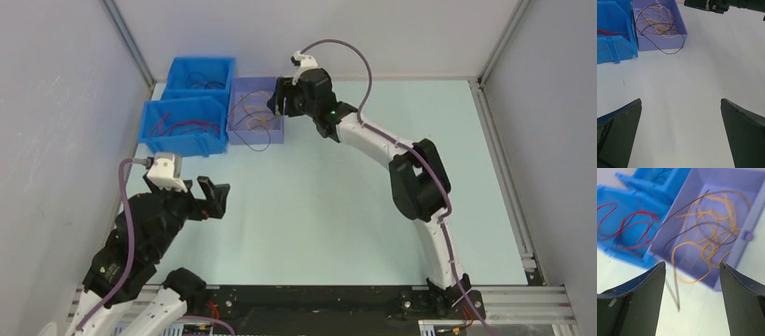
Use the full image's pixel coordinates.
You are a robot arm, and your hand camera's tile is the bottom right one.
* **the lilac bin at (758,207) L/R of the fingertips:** right
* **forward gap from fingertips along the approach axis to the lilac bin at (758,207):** 14 cm
